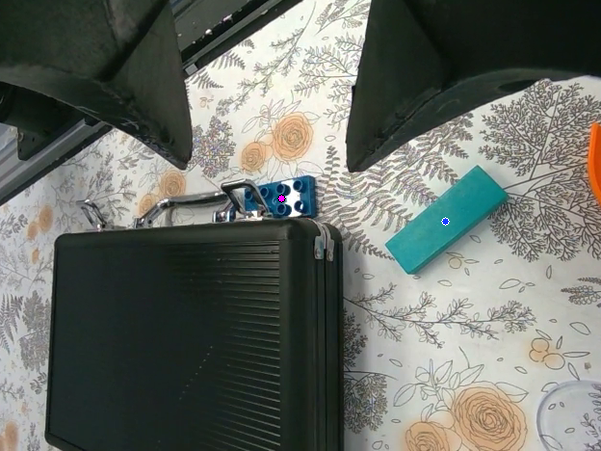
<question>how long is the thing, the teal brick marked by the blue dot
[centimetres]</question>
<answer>7.4 cm</answer>
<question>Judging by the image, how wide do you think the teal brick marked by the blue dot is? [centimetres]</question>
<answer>2.6 cm</answer>
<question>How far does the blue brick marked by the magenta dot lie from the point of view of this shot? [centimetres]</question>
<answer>33.0 cm</answer>
